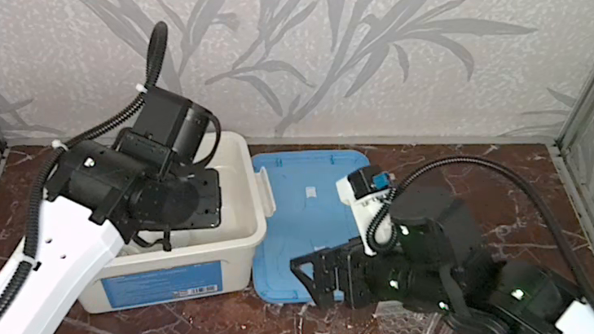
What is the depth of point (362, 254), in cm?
63.7
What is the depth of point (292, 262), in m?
0.709
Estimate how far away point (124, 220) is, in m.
0.499
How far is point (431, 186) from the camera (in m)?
0.559
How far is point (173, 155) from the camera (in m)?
0.569
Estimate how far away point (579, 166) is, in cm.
125.5
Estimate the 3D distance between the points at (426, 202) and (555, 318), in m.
0.140
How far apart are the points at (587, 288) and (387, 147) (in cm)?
75.5
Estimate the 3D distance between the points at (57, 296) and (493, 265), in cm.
38.6
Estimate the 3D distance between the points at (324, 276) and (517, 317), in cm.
20.2
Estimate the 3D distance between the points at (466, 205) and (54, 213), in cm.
35.1
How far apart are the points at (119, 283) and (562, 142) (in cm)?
95.6
